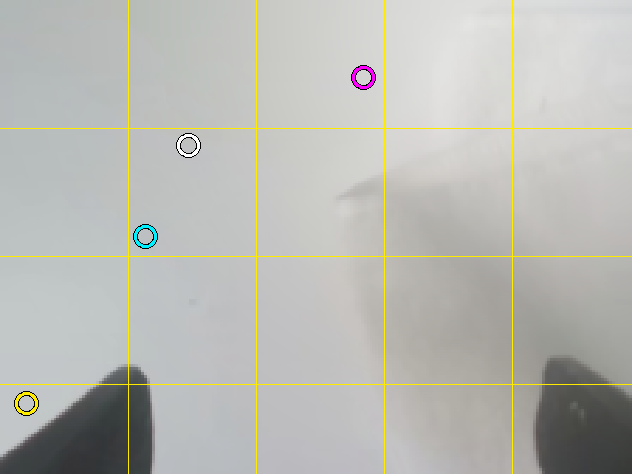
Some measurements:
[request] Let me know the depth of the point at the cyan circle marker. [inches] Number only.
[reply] 8.9
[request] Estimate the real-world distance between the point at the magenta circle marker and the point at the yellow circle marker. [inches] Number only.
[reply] 6.9
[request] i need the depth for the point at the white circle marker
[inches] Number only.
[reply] 9.0
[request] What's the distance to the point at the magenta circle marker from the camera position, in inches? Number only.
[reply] 8.7
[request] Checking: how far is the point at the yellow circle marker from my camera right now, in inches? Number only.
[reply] 9.0
